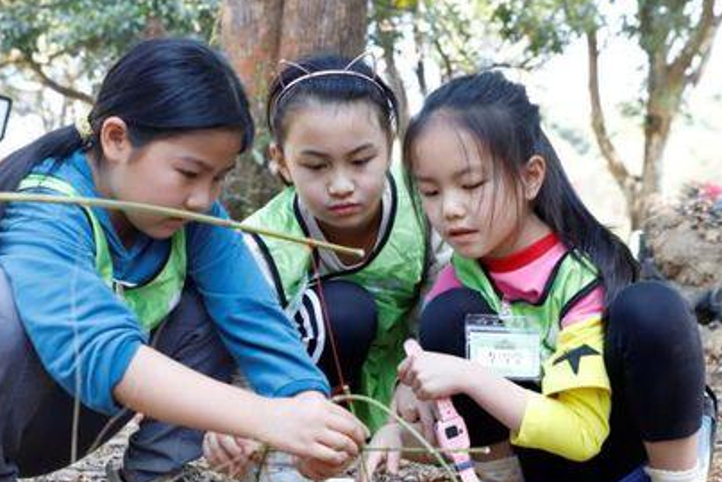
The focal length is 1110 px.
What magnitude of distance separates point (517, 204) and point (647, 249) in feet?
11.0

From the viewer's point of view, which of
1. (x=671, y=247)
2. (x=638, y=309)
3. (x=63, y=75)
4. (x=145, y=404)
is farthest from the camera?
(x=63, y=75)

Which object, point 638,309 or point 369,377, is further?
point 369,377

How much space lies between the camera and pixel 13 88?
13236 millimetres

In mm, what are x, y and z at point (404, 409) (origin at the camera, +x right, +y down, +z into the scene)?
(78, 300, 1957)

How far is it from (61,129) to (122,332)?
46 centimetres

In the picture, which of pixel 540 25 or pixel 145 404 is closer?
pixel 145 404

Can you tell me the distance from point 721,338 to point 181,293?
2.45 m

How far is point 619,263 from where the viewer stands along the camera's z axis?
72.2 inches

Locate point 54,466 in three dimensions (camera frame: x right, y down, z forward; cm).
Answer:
(-51, 37, 181)

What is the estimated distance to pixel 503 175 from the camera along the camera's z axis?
6.00 ft

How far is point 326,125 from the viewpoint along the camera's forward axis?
203 cm

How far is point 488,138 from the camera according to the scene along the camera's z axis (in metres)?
1.81

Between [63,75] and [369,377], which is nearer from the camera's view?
[369,377]

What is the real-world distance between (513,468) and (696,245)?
3.09 metres

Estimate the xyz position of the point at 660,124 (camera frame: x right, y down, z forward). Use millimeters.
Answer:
(2696, -1051, 10093)

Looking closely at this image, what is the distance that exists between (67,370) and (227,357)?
461 millimetres

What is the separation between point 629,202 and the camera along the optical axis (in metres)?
10.5

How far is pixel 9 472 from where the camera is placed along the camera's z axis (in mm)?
1634

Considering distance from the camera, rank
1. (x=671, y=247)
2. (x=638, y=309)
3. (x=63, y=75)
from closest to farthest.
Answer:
(x=638, y=309) < (x=671, y=247) < (x=63, y=75)

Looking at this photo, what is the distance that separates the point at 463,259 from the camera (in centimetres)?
194

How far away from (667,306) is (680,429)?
20 cm

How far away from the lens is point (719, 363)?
3647mm
